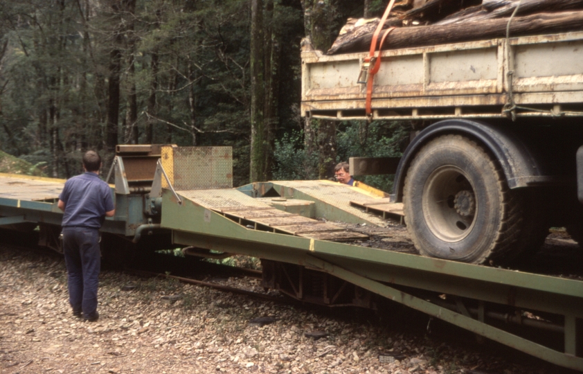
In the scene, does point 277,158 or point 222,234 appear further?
point 277,158

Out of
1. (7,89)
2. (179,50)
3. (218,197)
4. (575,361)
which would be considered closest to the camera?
(575,361)

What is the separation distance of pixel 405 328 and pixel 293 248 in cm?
134

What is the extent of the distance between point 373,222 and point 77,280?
11.3ft

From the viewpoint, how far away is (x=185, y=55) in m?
22.2

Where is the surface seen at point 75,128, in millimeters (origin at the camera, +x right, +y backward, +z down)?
(-8903, -26297, -2407)

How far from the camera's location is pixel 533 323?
456 cm

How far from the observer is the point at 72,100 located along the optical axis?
2714 centimetres

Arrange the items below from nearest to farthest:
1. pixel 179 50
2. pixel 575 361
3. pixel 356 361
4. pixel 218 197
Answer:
pixel 575 361
pixel 356 361
pixel 218 197
pixel 179 50

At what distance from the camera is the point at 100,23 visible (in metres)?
23.6

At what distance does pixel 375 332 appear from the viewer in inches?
242

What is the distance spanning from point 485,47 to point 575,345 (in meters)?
2.14

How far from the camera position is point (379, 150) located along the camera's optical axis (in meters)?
16.5

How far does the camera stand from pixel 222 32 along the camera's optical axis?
2347cm

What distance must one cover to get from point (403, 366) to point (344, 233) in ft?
4.38

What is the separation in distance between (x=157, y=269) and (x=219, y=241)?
129 inches

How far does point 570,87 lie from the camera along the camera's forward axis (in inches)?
164

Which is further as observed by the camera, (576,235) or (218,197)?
(218,197)

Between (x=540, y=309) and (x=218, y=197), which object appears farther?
(x=218, y=197)

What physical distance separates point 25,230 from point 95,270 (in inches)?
160

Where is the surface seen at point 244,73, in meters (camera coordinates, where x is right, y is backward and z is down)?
(-1.69, -23.09, -4.12)

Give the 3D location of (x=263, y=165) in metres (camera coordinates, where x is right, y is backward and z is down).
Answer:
(-0.78, -17.75, -0.59)

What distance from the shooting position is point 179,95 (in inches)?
1021
